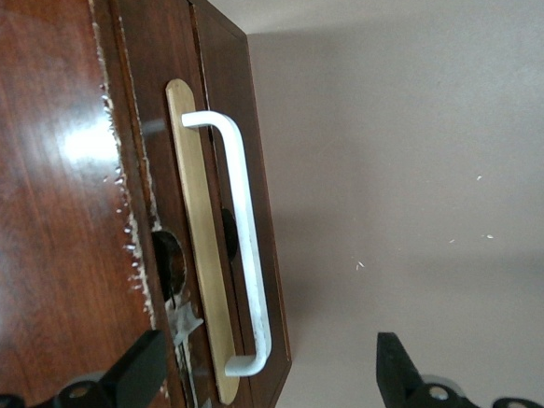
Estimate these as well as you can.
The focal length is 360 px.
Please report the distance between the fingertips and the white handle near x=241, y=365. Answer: 8 cm
